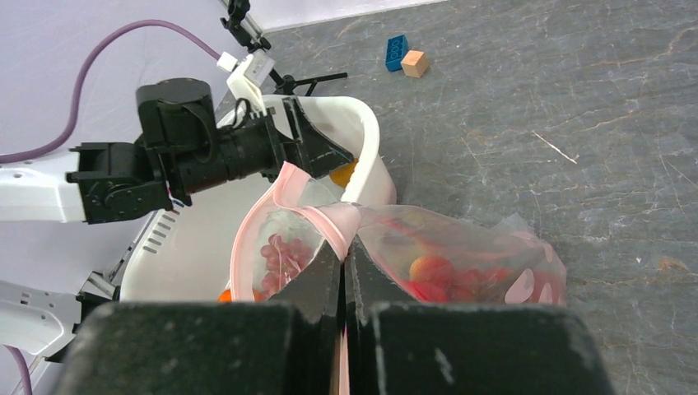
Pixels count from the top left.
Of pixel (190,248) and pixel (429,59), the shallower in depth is pixel (190,248).
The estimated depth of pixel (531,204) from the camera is 16.1 in.
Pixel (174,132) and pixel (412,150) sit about 12.6 in from each other.
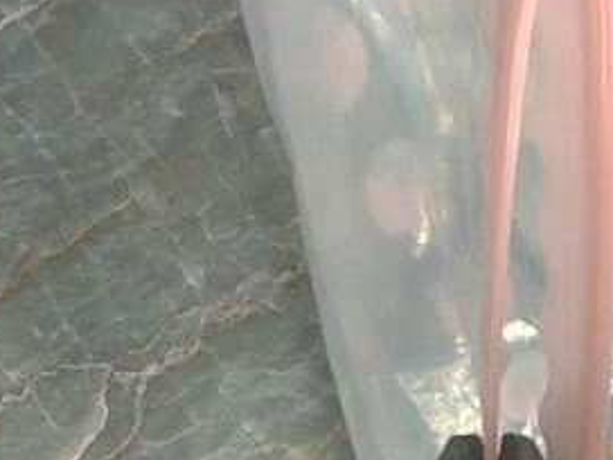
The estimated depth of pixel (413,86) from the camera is 11.0 in.
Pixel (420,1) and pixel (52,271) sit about 4.8 in from each other.
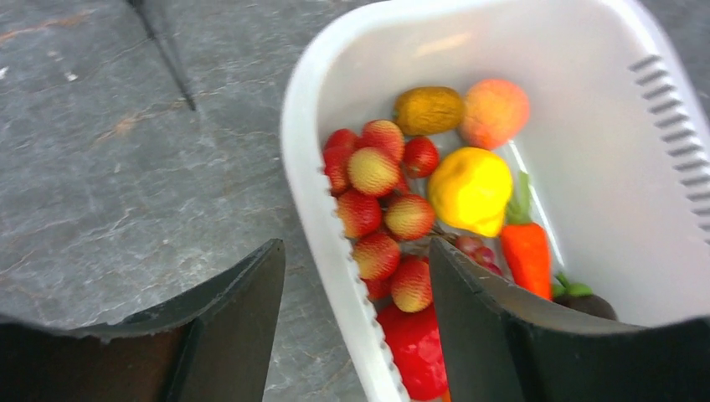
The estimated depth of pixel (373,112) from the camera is 13.3 in.
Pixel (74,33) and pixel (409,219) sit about 12.5 in from each other.
